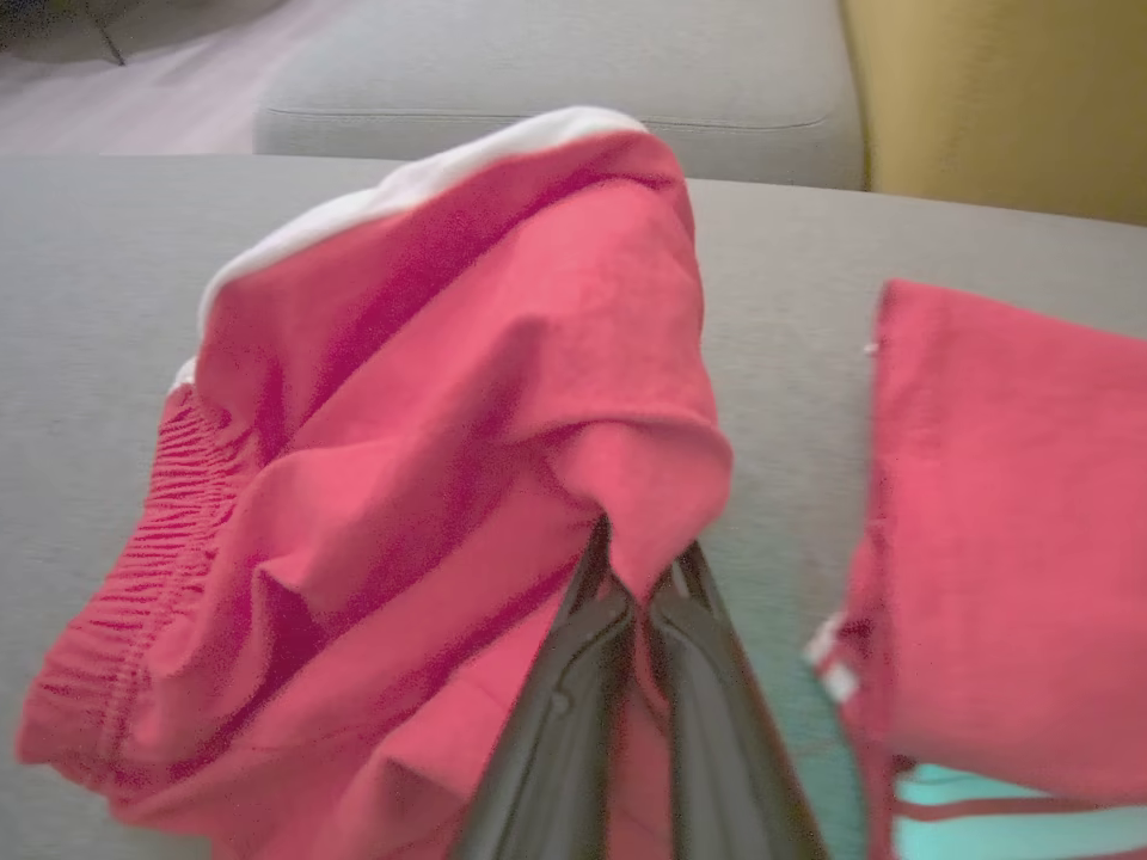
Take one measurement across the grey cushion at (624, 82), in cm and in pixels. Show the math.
Actual span ≈ 51.9 cm
Endpoints: (289, 65), (854, 95)
Span in pixels = √((854 − 289)² + (95 − 65)²) = 566 px
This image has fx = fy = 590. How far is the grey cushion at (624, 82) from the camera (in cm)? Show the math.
Depth = focal length × actual span / span in pixels = 590 × 51.9 / 566 = 54.1 cm
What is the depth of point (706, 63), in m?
0.479
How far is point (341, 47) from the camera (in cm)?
54.4
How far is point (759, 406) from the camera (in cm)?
20.9
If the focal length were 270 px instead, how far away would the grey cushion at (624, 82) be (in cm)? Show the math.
Depth = focal length × actual span / span in pixels = 270 × 51.9 / 566 = 24.8 cm
